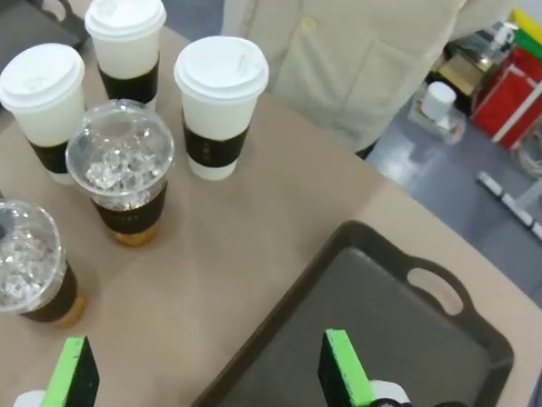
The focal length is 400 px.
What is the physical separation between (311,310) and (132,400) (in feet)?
0.705

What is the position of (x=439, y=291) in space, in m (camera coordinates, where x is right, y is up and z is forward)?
(0.215, -0.110, 0.471)

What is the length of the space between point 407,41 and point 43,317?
1.684 ft

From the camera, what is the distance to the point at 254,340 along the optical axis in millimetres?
380

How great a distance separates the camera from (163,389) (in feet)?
1.196

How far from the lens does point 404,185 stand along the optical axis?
1.812 m

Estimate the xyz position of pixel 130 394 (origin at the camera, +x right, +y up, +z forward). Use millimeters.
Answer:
(-140, -191, 355)

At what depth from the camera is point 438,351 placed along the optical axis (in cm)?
43.3

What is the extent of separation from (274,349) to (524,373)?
355 mm

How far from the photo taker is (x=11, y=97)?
0.306 meters

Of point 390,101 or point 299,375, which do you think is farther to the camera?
point 390,101

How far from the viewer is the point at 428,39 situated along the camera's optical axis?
458 mm

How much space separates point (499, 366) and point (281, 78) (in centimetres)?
50.7

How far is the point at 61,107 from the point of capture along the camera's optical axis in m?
0.334

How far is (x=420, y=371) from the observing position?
41.7cm

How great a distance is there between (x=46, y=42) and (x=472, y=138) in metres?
2.168

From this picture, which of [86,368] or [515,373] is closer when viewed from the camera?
[86,368]

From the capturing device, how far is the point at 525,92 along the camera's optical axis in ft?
5.950

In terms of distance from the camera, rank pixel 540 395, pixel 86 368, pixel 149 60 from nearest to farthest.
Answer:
pixel 86 368
pixel 149 60
pixel 540 395

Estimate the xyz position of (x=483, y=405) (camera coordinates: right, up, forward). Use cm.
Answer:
(26.2, -24.0, 39.6)

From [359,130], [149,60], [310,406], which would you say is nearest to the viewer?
[310,406]

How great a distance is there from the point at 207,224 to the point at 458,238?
342 millimetres
